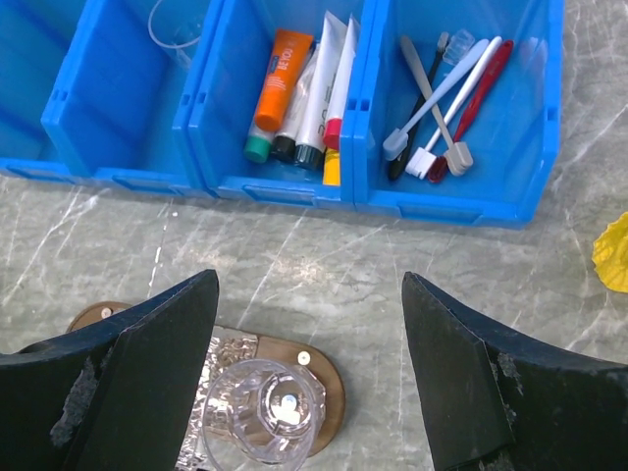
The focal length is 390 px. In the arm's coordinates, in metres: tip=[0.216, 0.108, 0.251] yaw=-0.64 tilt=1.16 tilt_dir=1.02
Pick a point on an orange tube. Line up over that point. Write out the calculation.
Orange tube: at (290, 49)
Spot straight below the gripper: (371, 317)
Offset right in the image ≈ -0.080 m
Offset up in the image ≈ 0.305 m
Image right, in the arm's axes = (cos(yaw), sin(yaw)) = (cos(-0.64), sin(-0.64)) = (0.802, -0.597)
Image up, in the arm's axes = (-sin(yaw), cos(yaw)) = (0.597, 0.802)
Move = offset right · image right + offset up · image up = -0.080 · (0.802, -0.597) + 0.305 · (0.597, 0.802) = (0.118, 0.292) m
Target = tip + move = (0.216, 0.108) + (0.118, 0.292) = (0.334, 0.400) m
Length of the move = √(0.118² + 0.292²) = 0.315 m
Lined up already (within 0.02 m)? 0.315 ≥ 0.02, so no
